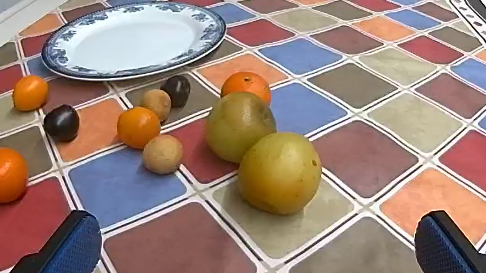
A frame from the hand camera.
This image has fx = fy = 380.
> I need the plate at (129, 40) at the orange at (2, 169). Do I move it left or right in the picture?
Left.
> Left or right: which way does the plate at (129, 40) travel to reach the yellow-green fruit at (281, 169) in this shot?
Right.
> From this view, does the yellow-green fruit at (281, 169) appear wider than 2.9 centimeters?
Yes.
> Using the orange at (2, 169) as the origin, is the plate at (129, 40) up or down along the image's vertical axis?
Up.
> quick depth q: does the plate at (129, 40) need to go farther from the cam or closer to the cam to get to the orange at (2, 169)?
Closer.
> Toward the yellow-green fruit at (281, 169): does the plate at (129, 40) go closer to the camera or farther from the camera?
Closer.
